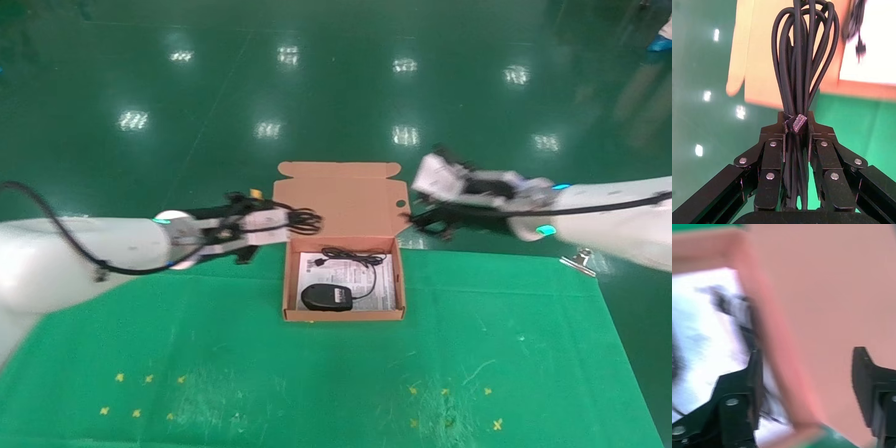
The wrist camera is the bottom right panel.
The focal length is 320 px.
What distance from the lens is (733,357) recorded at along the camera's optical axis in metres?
0.40

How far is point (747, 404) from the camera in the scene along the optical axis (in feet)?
0.38

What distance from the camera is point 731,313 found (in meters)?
0.41

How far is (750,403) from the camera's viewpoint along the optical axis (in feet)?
0.39

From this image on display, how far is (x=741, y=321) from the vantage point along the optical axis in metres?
0.41

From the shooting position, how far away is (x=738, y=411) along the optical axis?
112 mm

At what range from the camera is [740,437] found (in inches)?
3.91

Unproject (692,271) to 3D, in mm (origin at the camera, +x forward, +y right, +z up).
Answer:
(413, -116, 82)

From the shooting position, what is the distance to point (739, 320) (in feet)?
1.36

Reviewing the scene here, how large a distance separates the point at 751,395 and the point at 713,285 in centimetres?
31.7

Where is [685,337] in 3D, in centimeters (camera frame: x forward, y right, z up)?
(38.9, -11.8, -0.2)

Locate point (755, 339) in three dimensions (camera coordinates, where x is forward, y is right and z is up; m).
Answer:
(0.412, -0.037, -0.005)

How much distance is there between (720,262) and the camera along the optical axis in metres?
0.43
